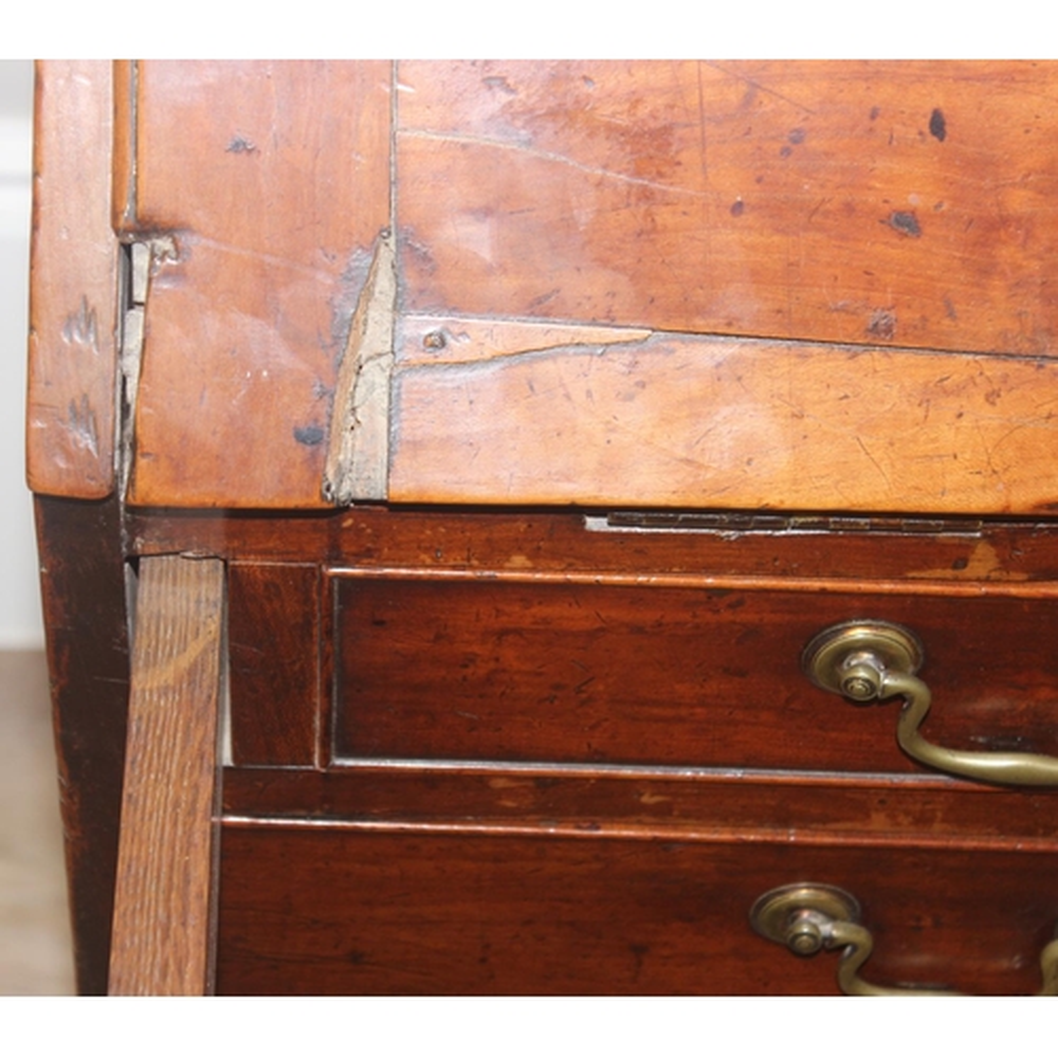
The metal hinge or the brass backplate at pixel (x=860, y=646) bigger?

The metal hinge

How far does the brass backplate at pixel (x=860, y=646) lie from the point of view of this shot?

68.6 centimetres

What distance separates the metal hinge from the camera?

66.4 centimetres

